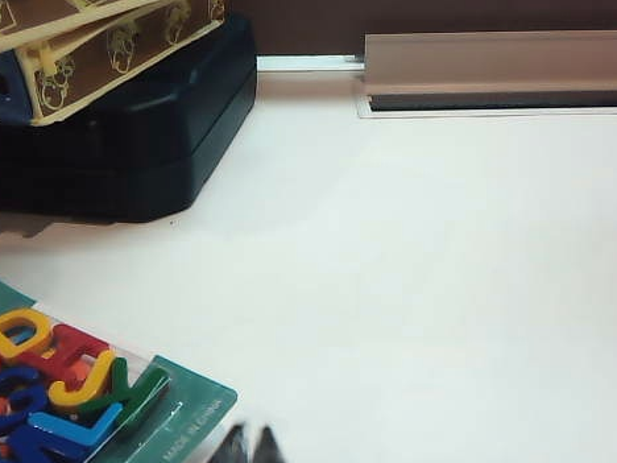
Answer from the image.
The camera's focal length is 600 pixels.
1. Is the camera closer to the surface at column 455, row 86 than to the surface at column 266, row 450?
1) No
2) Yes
1
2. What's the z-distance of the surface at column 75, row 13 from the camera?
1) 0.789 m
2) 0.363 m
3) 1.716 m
2
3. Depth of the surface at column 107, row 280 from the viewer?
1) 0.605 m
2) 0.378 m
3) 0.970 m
2
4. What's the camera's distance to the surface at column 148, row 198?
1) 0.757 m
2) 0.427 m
2
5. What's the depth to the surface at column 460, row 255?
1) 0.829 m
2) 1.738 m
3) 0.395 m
3
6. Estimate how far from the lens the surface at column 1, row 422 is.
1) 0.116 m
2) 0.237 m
2
